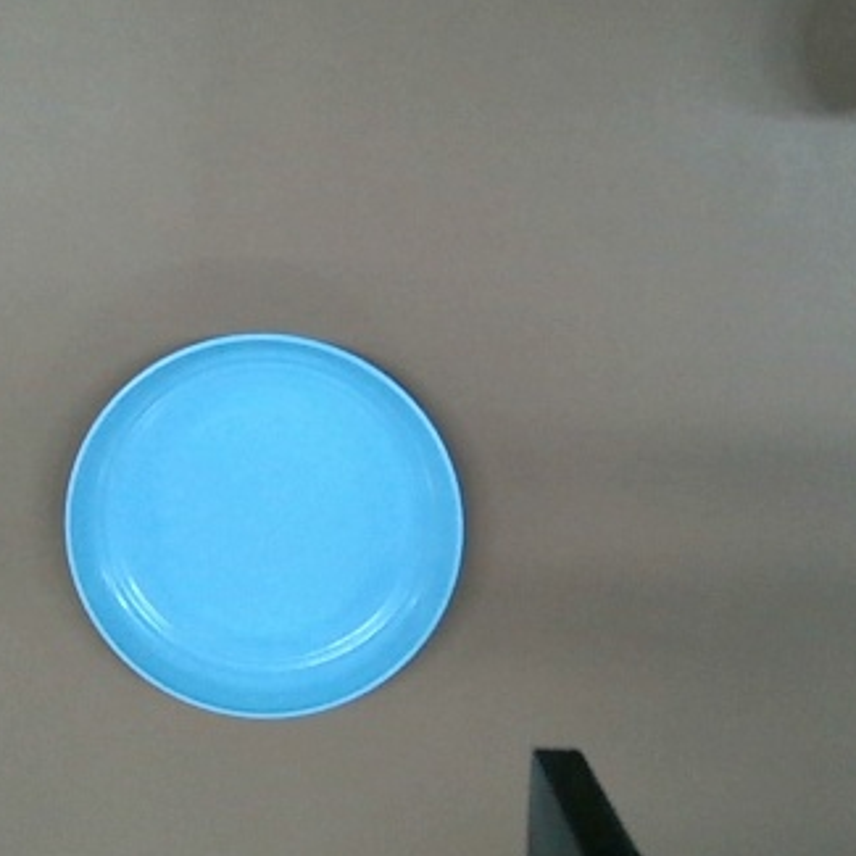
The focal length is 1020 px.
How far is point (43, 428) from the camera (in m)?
0.525
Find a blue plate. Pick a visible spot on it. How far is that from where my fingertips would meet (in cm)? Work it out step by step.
Where the fingertips would meet: at (239, 773), depth ≈ 16.4 cm
Blue plate: at (262, 501), depth ≈ 52.3 cm
Forward = object depth - fingertip depth = 52.3 - 16.4 = 35.9 cm
Right of the fingertips ≈ -1.2 cm
Down from the fingertips ≈ -0.9 cm
Distance = √(forward² + right² + down²) = √(35.9² + (-1.2)² + (-0.9)²) = 35.9 cm
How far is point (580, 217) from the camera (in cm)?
49.8
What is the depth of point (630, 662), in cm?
53.5
